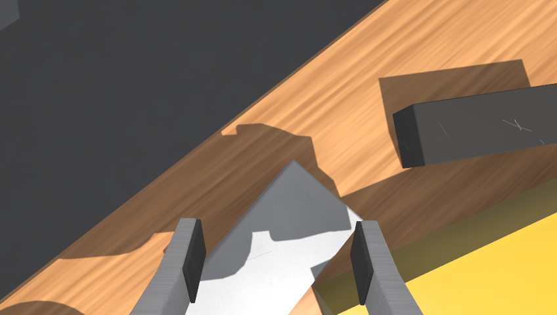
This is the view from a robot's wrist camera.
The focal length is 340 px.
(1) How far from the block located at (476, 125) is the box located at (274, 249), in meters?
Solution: 0.116 m
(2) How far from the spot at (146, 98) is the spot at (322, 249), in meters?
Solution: 0.946 m
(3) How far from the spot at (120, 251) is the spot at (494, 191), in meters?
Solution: 0.204 m
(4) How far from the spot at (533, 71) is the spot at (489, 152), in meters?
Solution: 0.076 m
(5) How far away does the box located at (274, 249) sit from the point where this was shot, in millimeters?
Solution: 152 mm
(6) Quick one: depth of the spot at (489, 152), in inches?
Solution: 6.6 in
